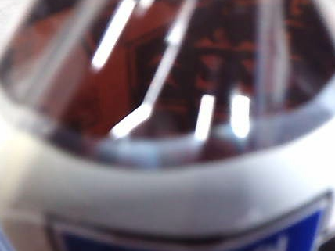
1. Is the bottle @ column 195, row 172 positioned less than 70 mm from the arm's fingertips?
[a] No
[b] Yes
b
